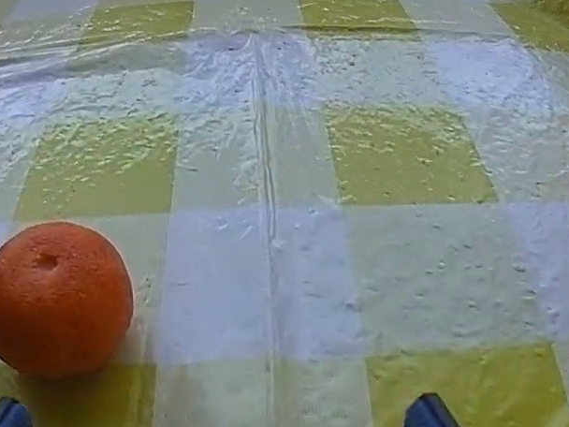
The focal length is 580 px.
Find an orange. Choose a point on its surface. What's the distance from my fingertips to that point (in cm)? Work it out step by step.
Where the fingertips would meet: at (224, 417), depth ≈ 12.9 cm
Orange: at (53, 297), depth ≈ 13.3 cm
Forward = object depth − fingertip depth = 13.3 − 12.9 = 0.4 cm
Right of the fingertips ≈ -4.1 cm
Down from the fingertips ≈ -2.7 cm
Straight-line distance = √(forward² + right² + down²) = √(0.4² + (-4.1)² + (-2.7)²) = 4.9 cm
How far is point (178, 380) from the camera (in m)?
0.151
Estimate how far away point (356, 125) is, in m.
0.214
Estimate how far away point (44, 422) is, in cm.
14.4
